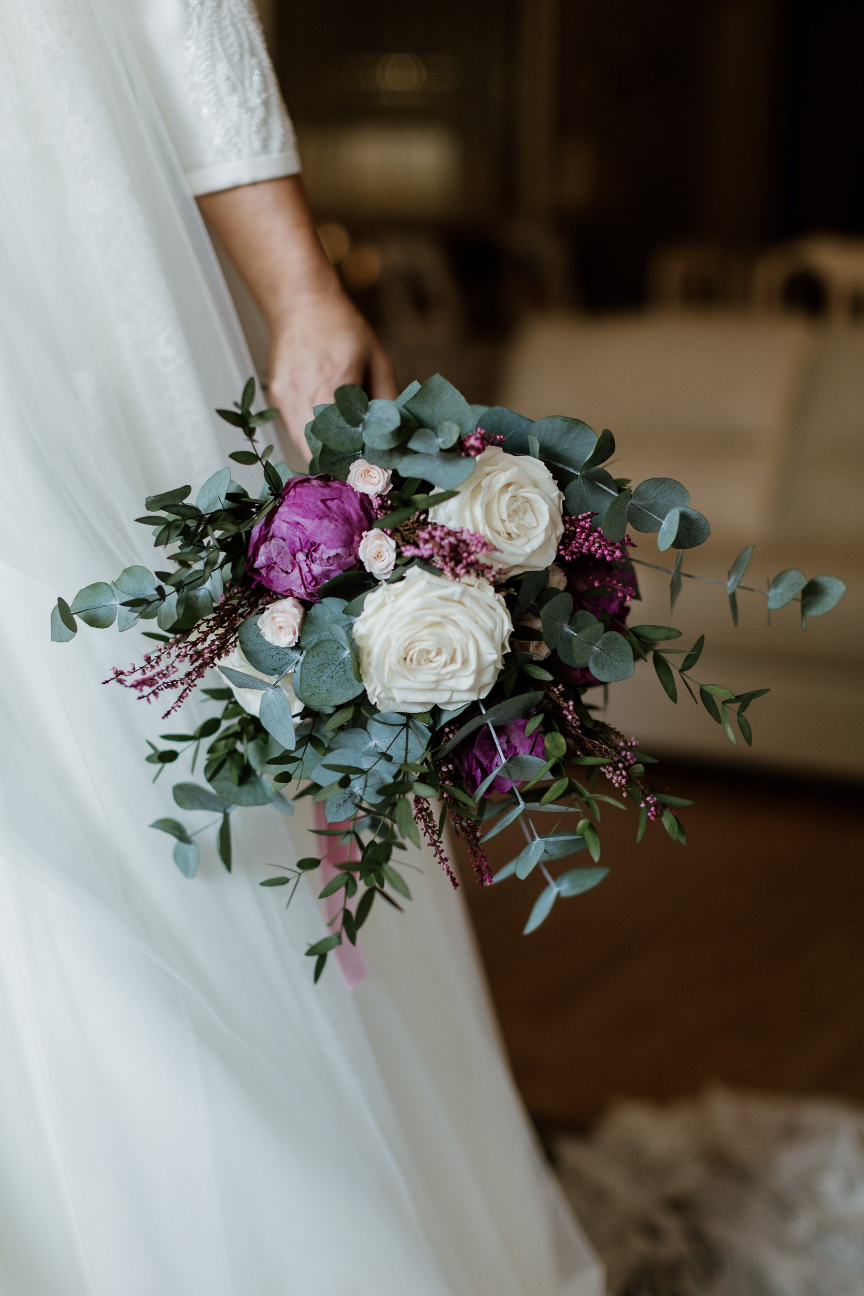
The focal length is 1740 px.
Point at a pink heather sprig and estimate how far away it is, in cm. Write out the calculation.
Pixel: (190, 651)
Edge pixels: (138, 693), (259, 594)
Apparent size = sqrt((259 - 138)^2 + (693 - 594)^2) = 156 px
True size ≈ 8.5 cm
Distance = focal length * true size / apparent size = 1740 * 8.5 / 156 = 94.8 cm
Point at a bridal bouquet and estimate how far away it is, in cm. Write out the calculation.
Pixel: (415, 641)
Edge pixels: (52, 634), (836, 602)
Apparent size = sqrt((836 - 52)^2 + (634 - 602)^2) = 785 px
True size ≈ 41.9 cm
Distance = focal length * true size / apparent size = 1740 * 41.9 / 785 = 92.9 cm
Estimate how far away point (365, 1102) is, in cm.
108.7
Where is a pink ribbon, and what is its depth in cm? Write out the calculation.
Pixel: (335, 902)
Edge pixels: (322, 801), (353, 989)
Apparent size = sqrt((353 - 322)^2 + (989 - 801)^2) = 191 px
True size ≈ 12.4 cm
Distance = focal length * true size / apparent size = 1740 * 12.4 / 191 = 113.0 cm
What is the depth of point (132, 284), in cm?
105.9
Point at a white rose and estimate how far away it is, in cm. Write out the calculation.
Pixel: (432, 642)
Edge pixels: (360, 666), (509, 615)
Apparent size = sqrt((509 - 360)^2 + (666 - 615)^2) = 157 px
True size ≈ 8.0 cm
Distance = focal length * true size / apparent size = 1740 * 8.0 / 157 = 88.7 cm
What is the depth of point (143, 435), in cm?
108.3
